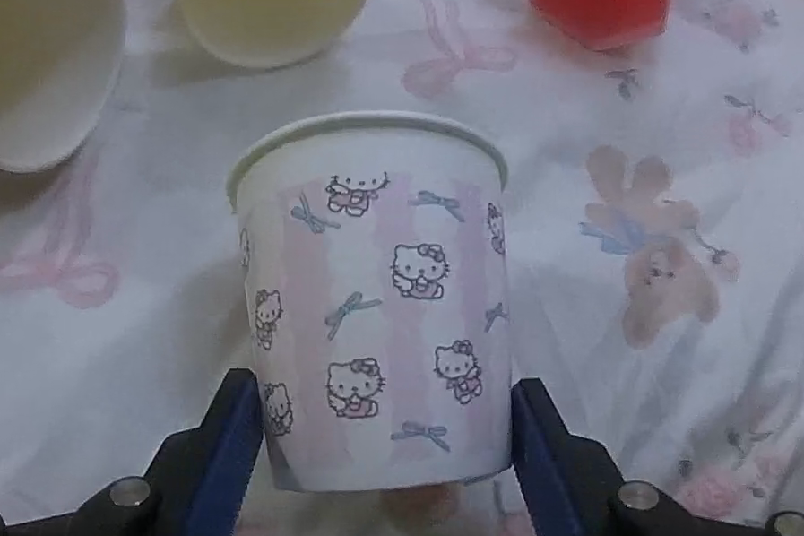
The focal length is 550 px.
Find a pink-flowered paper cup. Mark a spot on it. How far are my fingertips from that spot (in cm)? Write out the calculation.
Where the fingertips would meet: at (383, 392), depth: about 13.1 cm
Pink-flowered paper cup: at (372, 220), depth: about 10.4 cm
Ahead = object depth - fingertip depth = 10.4 - 13.1 = -2.7 cm
Right of the fingertips: about -0.2 cm
Down from the fingertips: about -4.0 cm
Distance = sqrt(ahead^2 + right^2 + down^2) = sqrt((-2.7)^2 + (-0.2)^2 + (-4.0)^2) = 4.8 cm
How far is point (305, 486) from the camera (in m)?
0.100
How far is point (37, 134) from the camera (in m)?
0.163
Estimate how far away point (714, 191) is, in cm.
18.9
